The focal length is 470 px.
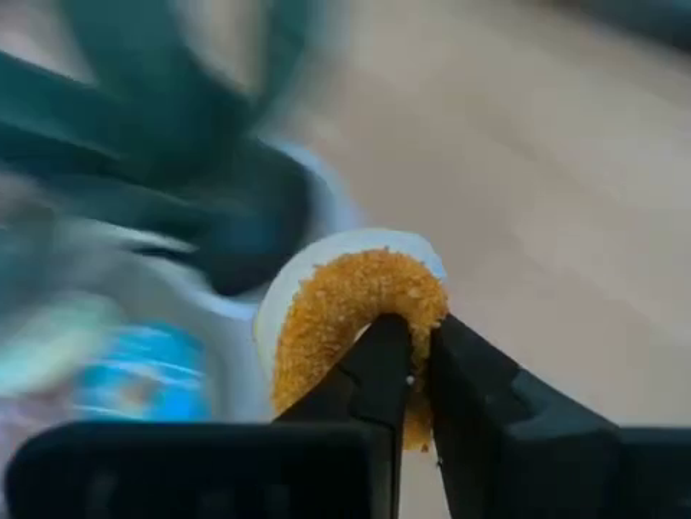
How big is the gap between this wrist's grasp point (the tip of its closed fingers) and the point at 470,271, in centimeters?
15.1

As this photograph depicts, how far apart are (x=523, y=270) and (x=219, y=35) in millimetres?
285

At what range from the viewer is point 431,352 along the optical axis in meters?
0.09

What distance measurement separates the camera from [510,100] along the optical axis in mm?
271

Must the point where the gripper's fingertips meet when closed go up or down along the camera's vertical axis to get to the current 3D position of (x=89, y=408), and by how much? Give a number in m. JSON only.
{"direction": "down", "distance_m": 0.070}

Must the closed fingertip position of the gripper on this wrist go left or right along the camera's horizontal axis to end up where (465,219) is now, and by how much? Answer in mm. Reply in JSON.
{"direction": "right", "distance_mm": 51}

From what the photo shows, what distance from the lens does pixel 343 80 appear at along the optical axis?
31.3 centimetres

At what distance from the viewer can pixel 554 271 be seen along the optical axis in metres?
0.24

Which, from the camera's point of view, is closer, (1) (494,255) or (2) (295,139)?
(1) (494,255)

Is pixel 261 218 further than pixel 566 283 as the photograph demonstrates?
Yes

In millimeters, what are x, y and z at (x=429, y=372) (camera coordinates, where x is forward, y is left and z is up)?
(95, -17, -23)

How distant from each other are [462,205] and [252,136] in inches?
6.08

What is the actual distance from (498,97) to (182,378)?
9.87 inches

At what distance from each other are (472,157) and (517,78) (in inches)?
2.27

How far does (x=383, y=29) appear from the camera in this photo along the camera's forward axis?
0.32 metres

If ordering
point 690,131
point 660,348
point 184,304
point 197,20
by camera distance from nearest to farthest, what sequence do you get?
point 660,348 → point 690,131 → point 184,304 → point 197,20

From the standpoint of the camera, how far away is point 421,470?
0.22m

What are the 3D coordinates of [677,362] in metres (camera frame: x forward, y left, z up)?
(0.204, -0.153, -0.048)

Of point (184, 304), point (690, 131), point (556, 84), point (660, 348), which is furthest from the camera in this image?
point (184, 304)

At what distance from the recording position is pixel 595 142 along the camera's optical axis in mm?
248

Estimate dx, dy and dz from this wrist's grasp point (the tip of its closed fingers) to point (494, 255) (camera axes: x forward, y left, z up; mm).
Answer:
(140, -64, 20)

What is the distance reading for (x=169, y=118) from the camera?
341 millimetres

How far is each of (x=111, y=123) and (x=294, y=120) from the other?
5.45 inches

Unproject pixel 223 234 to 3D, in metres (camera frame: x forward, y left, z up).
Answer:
(0.299, 0.076, 0.016)

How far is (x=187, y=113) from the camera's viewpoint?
34.0cm

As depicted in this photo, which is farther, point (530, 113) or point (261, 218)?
point (261, 218)

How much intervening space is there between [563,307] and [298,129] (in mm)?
199
